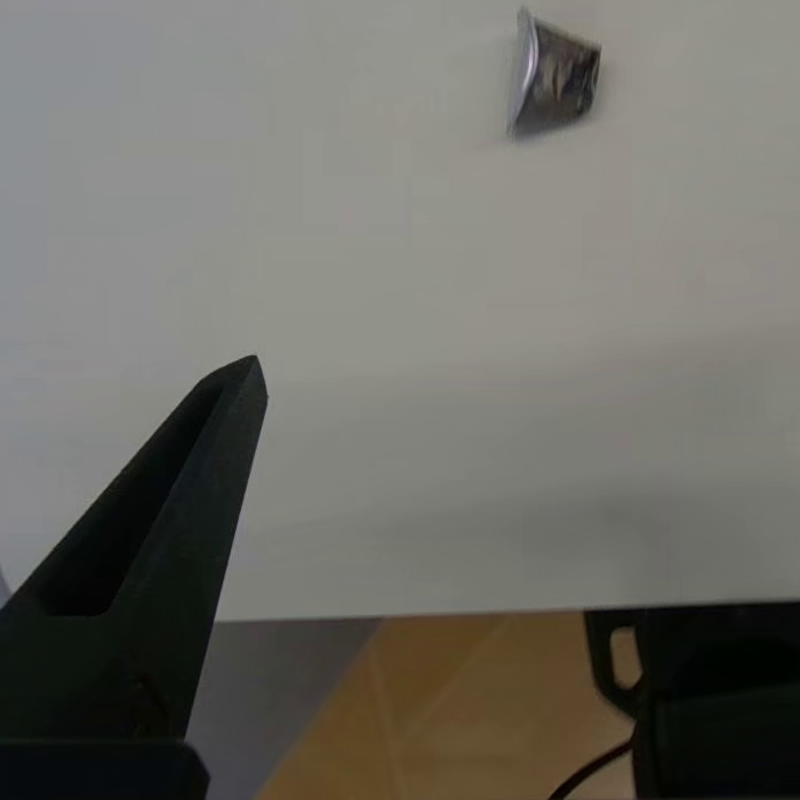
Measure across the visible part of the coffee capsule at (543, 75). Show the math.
Real span ≈ 2.6 cm
Opposite edges: (513, 72), (597, 81)
Span in the image = sqrt((597 - 513)^2 + (81 - 72)^2) = 84 px
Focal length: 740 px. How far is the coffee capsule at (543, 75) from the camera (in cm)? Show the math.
Depth = focal length * real span / span in the image = 740 * 2.6 / 84 = 22.9 cm
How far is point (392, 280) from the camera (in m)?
0.27
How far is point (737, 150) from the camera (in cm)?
23.1
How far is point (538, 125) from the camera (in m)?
0.24
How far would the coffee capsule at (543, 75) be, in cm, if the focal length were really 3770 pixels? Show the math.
Depth = focal length * real span / span in the image = 3770 * 2.6 / 84 = 116.7 cm
